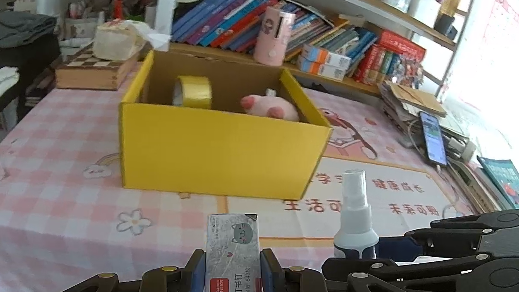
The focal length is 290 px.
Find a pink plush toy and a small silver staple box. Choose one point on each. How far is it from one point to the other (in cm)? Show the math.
Pink plush toy: pixel (269, 107), depth ~ 37.6 cm
Small silver staple box: pixel (232, 259), depth ~ 14.7 cm
Gap in the image plane ~ 15.2 cm
Depth gap = 37.6 - 14.7 = 22.9 cm
Distance = sqrt(gap in the image plane**2 + depth gap**2) = sqrt(15.2**2 + 22.9**2) = 27.5 cm
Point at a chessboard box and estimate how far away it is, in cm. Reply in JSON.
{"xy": [91, 70], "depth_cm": 50.7}
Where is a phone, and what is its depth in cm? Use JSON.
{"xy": [432, 136], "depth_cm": 62.8}
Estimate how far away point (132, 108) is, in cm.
27.5
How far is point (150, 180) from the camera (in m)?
0.341
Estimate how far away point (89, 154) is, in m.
0.378
